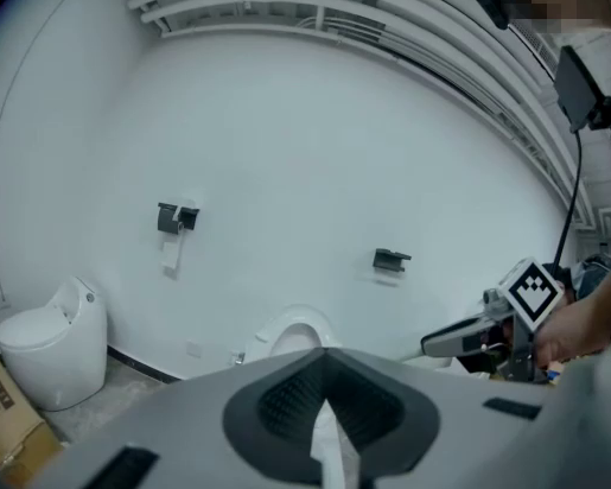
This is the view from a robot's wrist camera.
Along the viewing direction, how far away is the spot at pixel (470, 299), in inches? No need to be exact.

The spot at pixel (470, 299) sits about 37 inches away.

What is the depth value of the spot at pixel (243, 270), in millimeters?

Roughly 894 millimeters.

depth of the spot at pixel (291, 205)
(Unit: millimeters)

Around 916 millimeters.

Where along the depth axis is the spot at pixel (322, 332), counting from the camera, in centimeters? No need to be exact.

It's 57 centimeters away.

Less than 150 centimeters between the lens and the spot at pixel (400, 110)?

Yep

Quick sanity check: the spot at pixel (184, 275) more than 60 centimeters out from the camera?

Yep

